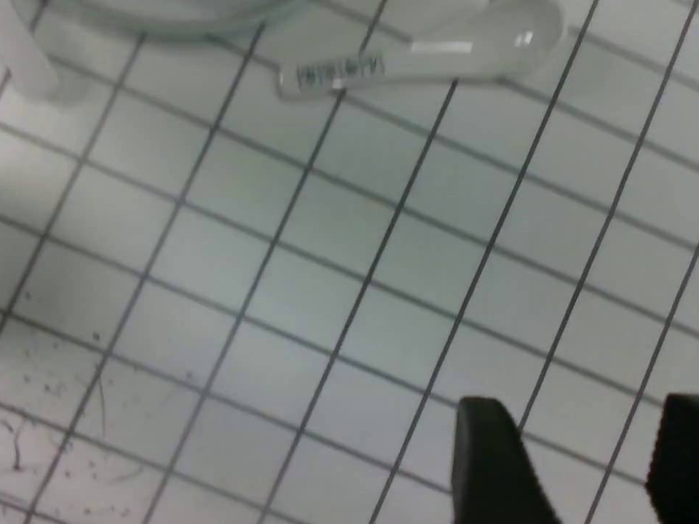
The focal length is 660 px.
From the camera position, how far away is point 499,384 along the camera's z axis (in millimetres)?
317

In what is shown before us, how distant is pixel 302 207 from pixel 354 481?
13.1 cm

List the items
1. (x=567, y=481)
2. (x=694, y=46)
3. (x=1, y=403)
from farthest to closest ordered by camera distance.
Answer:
1. (x=694, y=46)
2. (x=567, y=481)
3. (x=1, y=403)

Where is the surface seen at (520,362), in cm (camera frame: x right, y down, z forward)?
(8.2, 4.8, 31.9)

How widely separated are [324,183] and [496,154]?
3.38 inches

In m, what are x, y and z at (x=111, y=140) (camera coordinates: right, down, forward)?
(-0.111, -0.056, 0.309)

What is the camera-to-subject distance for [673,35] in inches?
13.39

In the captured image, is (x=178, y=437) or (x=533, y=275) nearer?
(x=178, y=437)

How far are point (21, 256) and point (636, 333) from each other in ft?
0.960

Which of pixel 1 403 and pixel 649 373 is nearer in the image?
pixel 1 403

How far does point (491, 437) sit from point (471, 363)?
0.224 meters

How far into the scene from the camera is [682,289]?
32.9 centimetres

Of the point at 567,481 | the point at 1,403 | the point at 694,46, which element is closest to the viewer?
the point at 1,403

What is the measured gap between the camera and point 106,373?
0.300 m

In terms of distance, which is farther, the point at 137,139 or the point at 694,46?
the point at 694,46

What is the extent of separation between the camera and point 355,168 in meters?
0.319

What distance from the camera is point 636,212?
33.0cm

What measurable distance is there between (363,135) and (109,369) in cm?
16.1

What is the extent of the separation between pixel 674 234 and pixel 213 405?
239 mm

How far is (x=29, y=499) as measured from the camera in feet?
0.964

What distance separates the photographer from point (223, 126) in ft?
1.031

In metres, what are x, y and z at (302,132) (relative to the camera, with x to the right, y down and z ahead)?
(-0.023, -0.062, 0.318)

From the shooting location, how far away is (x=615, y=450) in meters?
0.320
